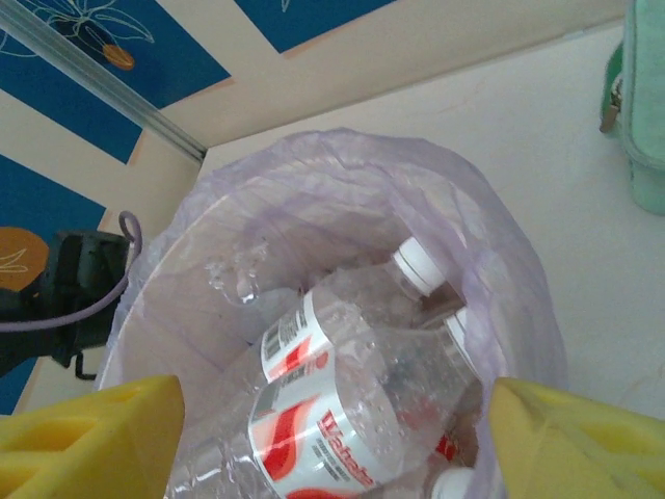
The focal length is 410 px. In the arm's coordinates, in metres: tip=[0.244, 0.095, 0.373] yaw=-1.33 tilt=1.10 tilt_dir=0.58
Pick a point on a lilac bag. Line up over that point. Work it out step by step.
Lilac bag: at (343, 156)
Spot straight below the gripper: (558, 464)
Offset right in the image ≈ -0.034 m
Offset up in the image ≈ 0.137 m
Image right, in the arm's axes = (cos(yaw), sin(yaw)) = (cos(-1.33), sin(-1.33)) = (0.238, -0.971)
Image up, in the arm's axes = (-sin(yaw), cos(yaw)) = (0.971, 0.238)
Move = offset right × image right + offset up × image up = -0.034 × (0.238, -0.971) + 0.137 × (0.971, 0.238) = (0.125, 0.066) m
Goal = tip + move = (0.244, 0.095) + (0.125, 0.066) = (0.369, 0.161) m
Distance to move = √(0.125² + 0.066²) = 0.141 m
Lined up already (within 0.02 m)? 0.141 ≥ 0.02, so no
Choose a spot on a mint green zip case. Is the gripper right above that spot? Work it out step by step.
Mint green zip case: at (639, 114)
Spot straight below the gripper: (558, 464)
Offset right in the image ≈ 0.141 m
Offset up in the image ≈ 0.265 m
Image right, in the arm's axes = (cos(yaw), sin(yaw)) = (cos(-1.33), sin(-1.33)) = (0.238, -0.971)
Image up, in the arm's axes = (-sin(yaw), cos(yaw)) = (0.971, 0.238)
Move = offset right × image right + offset up × image up = 0.141 × (0.238, -0.971) + 0.265 × (0.971, 0.238) = (0.291, -0.074) m
Goal = tip + move = (0.244, 0.095) + (0.291, -0.074) = (0.535, 0.021) m
Distance to move = √(0.291² + (-0.074)²) = 0.300 m
Lined up (within 0.02 m)? 0.300 ≥ 0.02, so no
